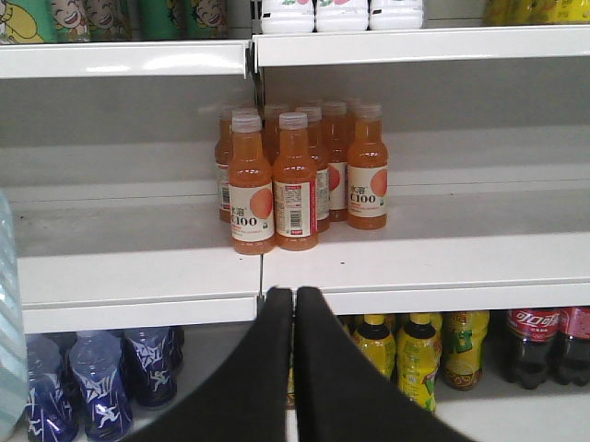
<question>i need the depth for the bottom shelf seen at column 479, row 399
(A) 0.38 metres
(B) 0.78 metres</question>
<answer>B</answer>
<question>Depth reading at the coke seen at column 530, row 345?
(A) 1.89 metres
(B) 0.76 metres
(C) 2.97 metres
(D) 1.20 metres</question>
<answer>B</answer>
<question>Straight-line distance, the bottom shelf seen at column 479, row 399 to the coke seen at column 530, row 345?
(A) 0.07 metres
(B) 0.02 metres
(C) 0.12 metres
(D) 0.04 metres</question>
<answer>C</answer>
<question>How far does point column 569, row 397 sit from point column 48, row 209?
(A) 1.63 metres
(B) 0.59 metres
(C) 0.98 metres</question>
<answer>C</answer>
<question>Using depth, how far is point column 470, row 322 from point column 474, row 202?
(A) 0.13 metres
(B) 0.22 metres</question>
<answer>B</answer>
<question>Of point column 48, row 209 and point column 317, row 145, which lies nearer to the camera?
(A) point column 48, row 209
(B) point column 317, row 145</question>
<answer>B</answer>
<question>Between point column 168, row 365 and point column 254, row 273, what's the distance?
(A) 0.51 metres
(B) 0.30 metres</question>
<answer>B</answer>
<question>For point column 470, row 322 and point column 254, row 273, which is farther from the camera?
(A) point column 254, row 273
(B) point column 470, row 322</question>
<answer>B</answer>
